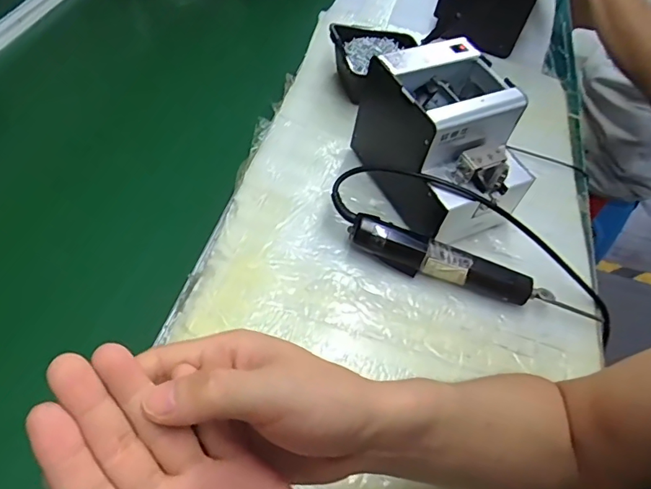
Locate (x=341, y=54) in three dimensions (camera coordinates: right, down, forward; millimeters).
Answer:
(23, -264, 683)

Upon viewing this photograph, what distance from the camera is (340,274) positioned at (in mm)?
528

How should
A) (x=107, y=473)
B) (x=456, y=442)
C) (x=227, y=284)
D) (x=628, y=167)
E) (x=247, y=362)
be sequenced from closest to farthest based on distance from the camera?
(x=107, y=473) → (x=247, y=362) → (x=456, y=442) → (x=227, y=284) → (x=628, y=167)

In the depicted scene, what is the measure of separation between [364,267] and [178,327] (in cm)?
20.3

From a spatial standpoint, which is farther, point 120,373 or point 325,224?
point 325,224

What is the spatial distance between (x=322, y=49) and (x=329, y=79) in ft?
0.18

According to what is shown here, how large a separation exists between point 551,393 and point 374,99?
0.35 m

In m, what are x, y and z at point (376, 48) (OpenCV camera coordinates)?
(0.074, -0.283, 0.707)

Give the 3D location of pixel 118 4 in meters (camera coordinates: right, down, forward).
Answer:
(-0.634, -0.732, 1.500)

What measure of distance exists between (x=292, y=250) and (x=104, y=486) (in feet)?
1.17

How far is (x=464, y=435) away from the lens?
30.2 centimetres

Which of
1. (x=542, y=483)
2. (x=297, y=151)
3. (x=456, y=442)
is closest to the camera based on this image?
(x=456, y=442)

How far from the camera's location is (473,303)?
1.744ft

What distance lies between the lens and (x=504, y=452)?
0.33 m

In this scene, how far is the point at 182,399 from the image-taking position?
208mm

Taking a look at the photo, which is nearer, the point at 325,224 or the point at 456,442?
the point at 456,442

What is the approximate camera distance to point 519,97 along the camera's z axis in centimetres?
51.5

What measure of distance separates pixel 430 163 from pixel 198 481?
39.3cm

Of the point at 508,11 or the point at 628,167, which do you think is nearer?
the point at 508,11

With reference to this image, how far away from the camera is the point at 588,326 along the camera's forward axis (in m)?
0.53

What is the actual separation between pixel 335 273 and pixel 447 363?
0.478 ft

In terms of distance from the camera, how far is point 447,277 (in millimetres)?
522

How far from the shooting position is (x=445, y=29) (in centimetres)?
66.8
